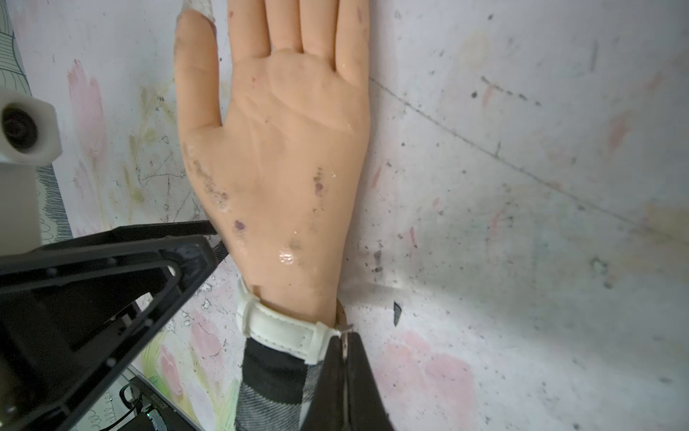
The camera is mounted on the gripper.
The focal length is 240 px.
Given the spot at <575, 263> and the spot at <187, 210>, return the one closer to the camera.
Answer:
From the camera's viewpoint, the closer of the spot at <575, 263> and the spot at <187, 210> is the spot at <575, 263>.
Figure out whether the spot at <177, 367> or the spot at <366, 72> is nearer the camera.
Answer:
Of the spot at <366, 72> and the spot at <177, 367>, the lower depth value goes to the spot at <366, 72>.
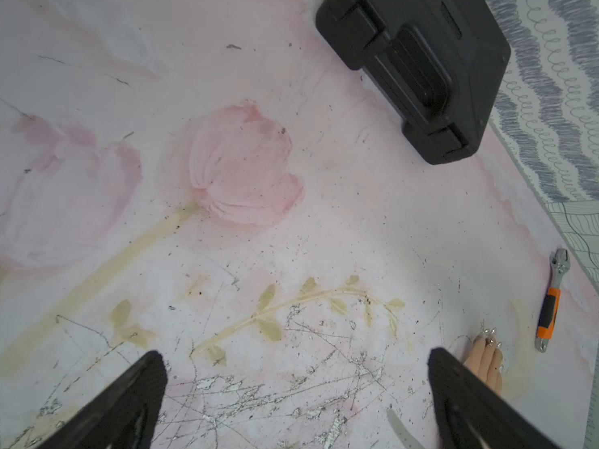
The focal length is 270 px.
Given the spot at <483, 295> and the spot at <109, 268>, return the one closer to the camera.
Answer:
From the camera's viewpoint, the closer of the spot at <483, 295> and the spot at <109, 268> is the spot at <109, 268>.
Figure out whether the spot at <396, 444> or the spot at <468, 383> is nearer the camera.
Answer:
Of the spot at <468, 383> and the spot at <396, 444>, the lower depth value goes to the spot at <468, 383>.
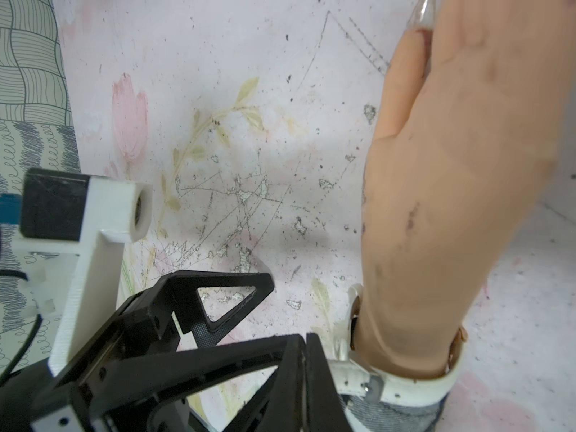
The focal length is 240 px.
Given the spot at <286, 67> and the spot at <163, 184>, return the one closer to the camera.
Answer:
From the camera's viewpoint, the closer of the spot at <286, 67> and the spot at <163, 184> is the spot at <286, 67>.
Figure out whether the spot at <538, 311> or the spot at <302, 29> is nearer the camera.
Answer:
Of the spot at <302, 29> and the spot at <538, 311>, the lower depth value goes to the spot at <538, 311>.
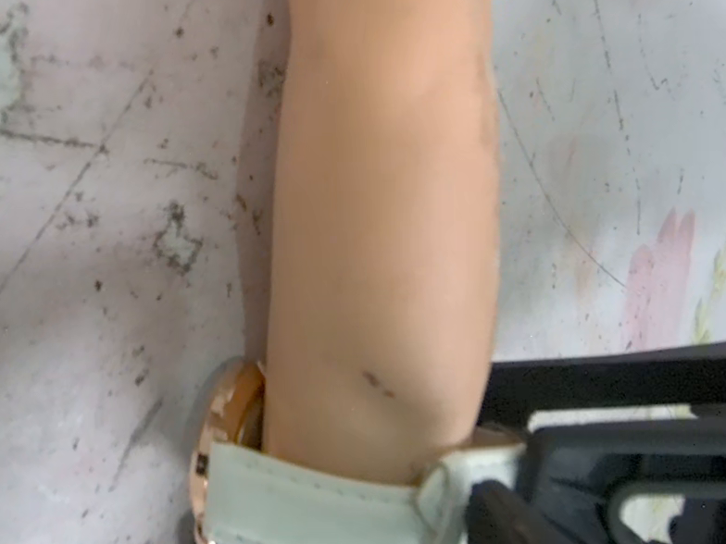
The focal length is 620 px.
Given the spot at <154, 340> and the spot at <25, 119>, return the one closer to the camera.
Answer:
From the camera's viewpoint, the closer of the spot at <154, 340> and the spot at <25, 119> is the spot at <25, 119>.
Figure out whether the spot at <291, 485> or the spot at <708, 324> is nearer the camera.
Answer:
Of the spot at <708, 324> and the spot at <291, 485>, the lower depth value goes to the spot at <291, 485>.
